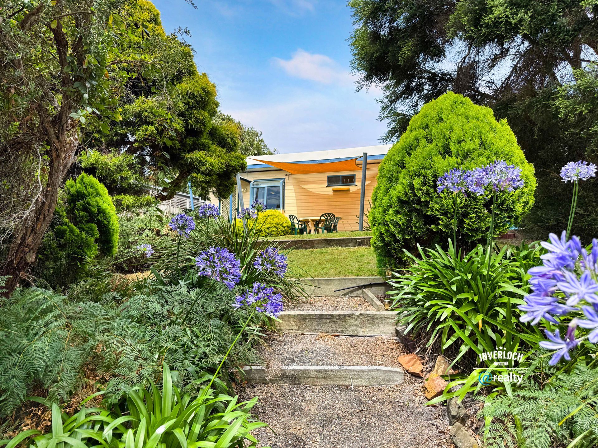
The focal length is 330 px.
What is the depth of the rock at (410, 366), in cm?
252.7
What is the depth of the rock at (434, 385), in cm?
220.7
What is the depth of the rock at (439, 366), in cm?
233.2
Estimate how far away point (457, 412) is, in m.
1.941
